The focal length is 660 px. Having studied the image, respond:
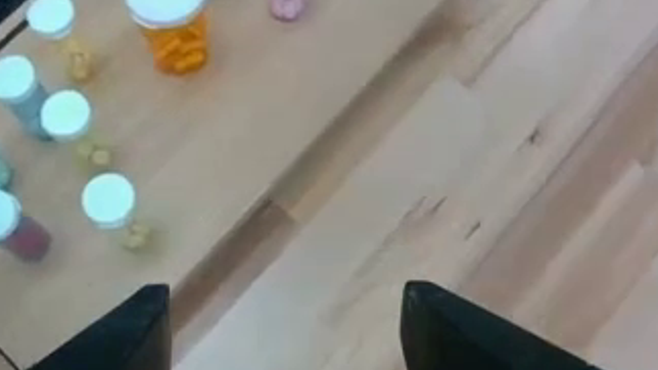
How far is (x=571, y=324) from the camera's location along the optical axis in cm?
42.4

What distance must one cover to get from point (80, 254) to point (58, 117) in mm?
84

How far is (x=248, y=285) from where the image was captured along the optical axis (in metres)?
0.415

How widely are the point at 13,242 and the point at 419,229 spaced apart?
24.8 cm

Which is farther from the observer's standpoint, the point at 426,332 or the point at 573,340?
the point at 573,340

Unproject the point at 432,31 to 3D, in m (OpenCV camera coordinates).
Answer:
(0.071, -0.108, 0.488)

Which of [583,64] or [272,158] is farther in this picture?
[583,64]

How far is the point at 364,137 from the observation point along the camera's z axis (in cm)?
45.6

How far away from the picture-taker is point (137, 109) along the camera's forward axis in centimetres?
40.1

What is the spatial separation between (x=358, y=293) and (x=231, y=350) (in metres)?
0.086

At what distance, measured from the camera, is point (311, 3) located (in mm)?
436

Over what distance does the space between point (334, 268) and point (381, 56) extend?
0.449 feet

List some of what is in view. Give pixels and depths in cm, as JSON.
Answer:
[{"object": "larger orange bottle", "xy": [174, 17], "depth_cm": 34.9}]

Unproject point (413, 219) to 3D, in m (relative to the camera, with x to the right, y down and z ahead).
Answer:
(0.052, 0.023, 0.439)

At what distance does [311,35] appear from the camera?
42.8 centimetres

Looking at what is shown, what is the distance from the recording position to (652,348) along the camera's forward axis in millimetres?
423

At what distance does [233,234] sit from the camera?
38.6 cm

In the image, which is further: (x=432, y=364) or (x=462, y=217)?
(x=462, y=217)
